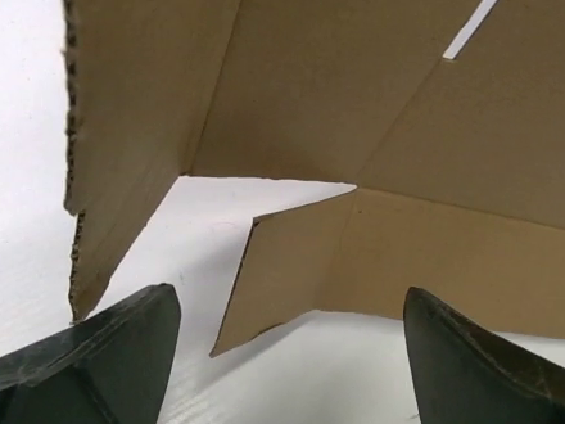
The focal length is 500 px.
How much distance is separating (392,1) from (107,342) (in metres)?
0.11

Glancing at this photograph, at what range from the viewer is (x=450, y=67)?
0.15 meters

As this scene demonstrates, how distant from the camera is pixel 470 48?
0.14 metres

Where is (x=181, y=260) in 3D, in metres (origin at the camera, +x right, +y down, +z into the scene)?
(-0.046, 0.022, 0.232)

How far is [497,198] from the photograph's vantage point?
19.7cm

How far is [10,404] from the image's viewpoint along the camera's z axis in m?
0.07

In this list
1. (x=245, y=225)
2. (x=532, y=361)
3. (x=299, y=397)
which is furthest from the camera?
(x=245, y=225)

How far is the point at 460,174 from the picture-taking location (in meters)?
0.19

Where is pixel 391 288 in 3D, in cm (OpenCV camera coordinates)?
(4.9, 3.4, 22.3)

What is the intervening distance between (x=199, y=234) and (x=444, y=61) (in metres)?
0.14

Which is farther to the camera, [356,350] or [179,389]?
[356,350]

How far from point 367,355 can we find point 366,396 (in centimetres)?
1.9

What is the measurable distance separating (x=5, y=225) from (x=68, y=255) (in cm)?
3.0

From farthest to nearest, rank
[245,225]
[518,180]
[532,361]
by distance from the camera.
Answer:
[245,225] → [518,180] → [532,361]

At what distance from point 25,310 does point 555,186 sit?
0.22 m

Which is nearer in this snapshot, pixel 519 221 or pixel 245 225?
pixel 519 221

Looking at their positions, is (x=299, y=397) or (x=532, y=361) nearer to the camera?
(x=532, y=361)

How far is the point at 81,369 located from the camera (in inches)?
3.55

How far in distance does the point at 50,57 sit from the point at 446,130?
209 millimetres

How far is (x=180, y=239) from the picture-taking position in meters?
0.24

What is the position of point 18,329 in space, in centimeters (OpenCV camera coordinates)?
(-10.6, 4.7, 20.2)

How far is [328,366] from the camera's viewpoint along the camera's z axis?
0.732ft

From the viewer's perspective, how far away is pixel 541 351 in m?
0.25
